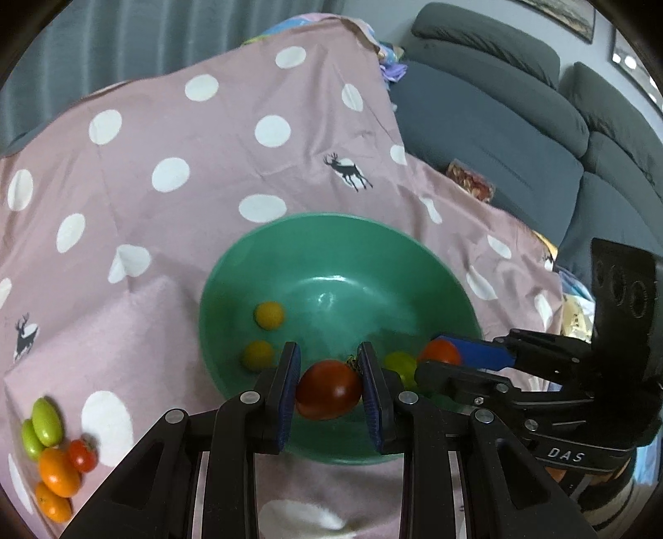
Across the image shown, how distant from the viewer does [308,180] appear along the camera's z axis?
1.351 feet

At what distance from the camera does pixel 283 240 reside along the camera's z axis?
0.223m

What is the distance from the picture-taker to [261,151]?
0.402 m

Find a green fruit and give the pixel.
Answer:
(400, 365)

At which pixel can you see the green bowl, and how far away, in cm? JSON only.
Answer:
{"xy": [331, 221], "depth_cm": 23.2}

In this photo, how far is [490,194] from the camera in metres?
0.469

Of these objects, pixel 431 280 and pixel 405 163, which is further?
pixel 405 163

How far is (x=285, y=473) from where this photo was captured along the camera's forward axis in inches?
5.12

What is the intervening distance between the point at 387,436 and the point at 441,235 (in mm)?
409

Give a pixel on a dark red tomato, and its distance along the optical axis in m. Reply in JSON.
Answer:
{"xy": [327, 392], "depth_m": 0.096}

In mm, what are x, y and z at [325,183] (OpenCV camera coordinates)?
(-6, -172, 418)

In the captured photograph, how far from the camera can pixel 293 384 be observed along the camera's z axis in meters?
0.097

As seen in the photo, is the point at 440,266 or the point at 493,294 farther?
the point at 493,294

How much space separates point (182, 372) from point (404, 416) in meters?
0.169

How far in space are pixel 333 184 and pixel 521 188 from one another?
0.465 metres

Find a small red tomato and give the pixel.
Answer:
(81,455)

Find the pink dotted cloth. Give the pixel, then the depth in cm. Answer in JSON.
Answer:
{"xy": [186, 165], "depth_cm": 35.1}

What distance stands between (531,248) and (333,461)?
60.8 centimetres

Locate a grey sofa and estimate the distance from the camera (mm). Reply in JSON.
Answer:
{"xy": [497, 124], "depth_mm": 478}

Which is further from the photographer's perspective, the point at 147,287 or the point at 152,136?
the point at 152,136

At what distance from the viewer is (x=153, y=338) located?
0.181 m

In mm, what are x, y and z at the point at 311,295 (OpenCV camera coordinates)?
(-18, 12, 255)

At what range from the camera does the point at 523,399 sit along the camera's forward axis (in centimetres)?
8.3
